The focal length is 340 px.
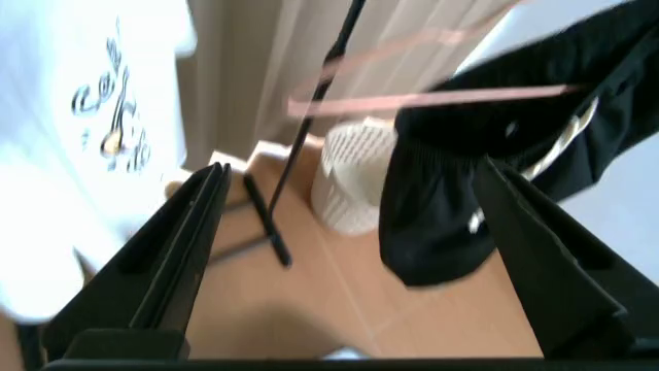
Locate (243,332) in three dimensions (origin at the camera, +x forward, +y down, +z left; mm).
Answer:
(1096, 490, 282)

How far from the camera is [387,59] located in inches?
47.71

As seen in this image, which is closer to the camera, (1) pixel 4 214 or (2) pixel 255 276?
(1) pixel 4 214

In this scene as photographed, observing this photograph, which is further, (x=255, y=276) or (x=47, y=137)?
(x=255, y=276)

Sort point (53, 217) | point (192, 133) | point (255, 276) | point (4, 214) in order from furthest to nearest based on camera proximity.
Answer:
1. point (255, 276)
2. point (192, 133)
3. point (53, 217)
4. point (4, 214)

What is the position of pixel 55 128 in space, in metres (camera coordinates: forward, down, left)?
(0.367, -0.061, 0.305)

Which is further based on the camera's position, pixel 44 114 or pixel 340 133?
pixel 340 133

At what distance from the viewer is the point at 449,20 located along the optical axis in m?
1.16

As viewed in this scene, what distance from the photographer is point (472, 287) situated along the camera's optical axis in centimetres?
145.9

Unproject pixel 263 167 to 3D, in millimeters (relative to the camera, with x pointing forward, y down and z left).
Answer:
(1448, -70, 284)

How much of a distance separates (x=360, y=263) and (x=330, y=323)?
0.884 feet

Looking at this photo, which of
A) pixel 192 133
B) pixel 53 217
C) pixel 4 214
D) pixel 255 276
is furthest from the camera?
pixel 255 276

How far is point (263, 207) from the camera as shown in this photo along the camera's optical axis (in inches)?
51.73

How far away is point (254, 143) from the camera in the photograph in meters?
1.28

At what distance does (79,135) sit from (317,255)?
3.252 ft

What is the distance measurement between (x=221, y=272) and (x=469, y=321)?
1.00 meters

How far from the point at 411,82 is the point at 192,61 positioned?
98.6 centimetres

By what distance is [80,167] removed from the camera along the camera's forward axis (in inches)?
18.38

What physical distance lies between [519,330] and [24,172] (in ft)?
5.54

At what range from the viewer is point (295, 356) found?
3.577ft

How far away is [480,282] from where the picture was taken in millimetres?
1487

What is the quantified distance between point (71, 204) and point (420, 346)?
123.7 cm

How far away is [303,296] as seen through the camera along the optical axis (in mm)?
1213
